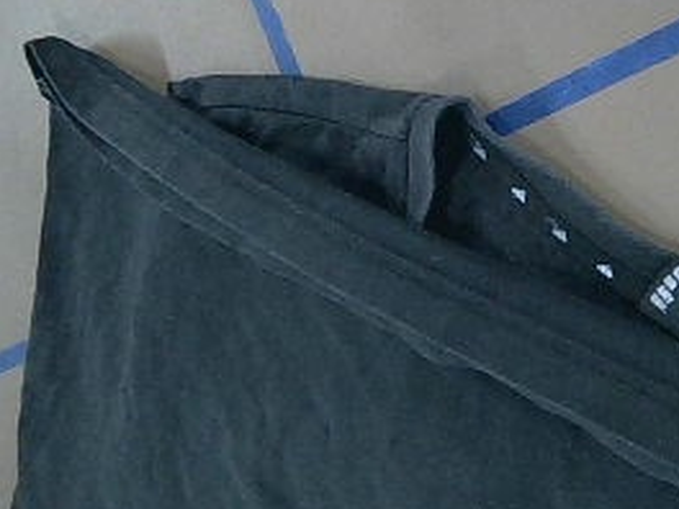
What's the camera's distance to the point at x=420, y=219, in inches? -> 17.0 inches.
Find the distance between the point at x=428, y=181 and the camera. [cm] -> 42.6 centimeters.
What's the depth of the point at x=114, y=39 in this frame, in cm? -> 52.6 centimeters.
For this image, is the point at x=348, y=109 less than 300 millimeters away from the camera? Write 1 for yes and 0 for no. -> 0
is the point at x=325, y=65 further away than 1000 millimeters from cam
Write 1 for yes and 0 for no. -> 0
